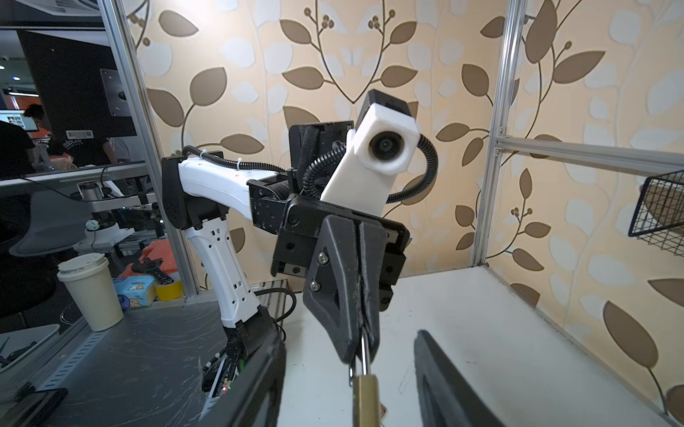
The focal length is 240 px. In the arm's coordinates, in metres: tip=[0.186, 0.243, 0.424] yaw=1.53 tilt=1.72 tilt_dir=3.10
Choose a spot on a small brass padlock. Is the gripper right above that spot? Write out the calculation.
Small brass padlock: at (366, 401)
Going straight down, the gripper lands at: (348, 378)
Gap right in the picture ≈ 0.006 m
Gap up in the picture ≈ -0.010 m
Picture right, in the arm's axes = (cos(yaw), sin(yaw)) = (cos(1.53), sin(1.53)) = (0.041, 0.999)
Picture up, in the arm's axes = (-sin(yaw), cos(yaw)) = (-0.999, 0.041)
Move = gap right × picture right + gap up × picture up = 0.006 × (0.041, 0.999) + (-0.010) × (-0.999, 0.041) = (0.010, 0.006) m
New position = tip + move = (0.186, 0.243) + (0.010, 0.006) = (0.196, 0.249) m
Length of the move = √(0.010² + 0.006²) = 0.012 m
Lined up (within 0.02 m)? 0.012 < 0.02, so yes
